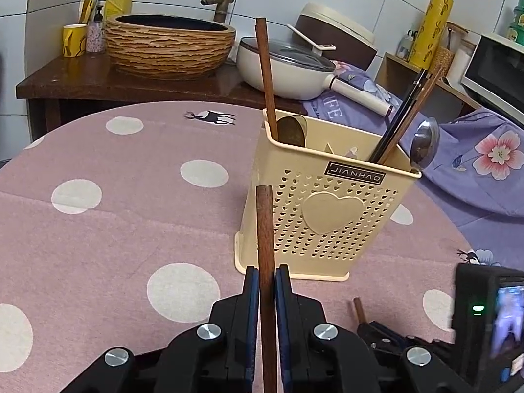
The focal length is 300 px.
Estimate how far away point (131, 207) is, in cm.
33.4
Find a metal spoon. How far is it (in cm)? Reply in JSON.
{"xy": [425, 142], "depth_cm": 23.4}
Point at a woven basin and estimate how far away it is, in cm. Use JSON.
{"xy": [150, 47], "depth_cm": 60.8}
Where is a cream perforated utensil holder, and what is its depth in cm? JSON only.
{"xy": [332, 201], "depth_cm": 25.1}
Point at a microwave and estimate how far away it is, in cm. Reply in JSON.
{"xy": [493, 71], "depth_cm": 74.8}
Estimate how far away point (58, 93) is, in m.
0.576
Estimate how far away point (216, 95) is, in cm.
69.3
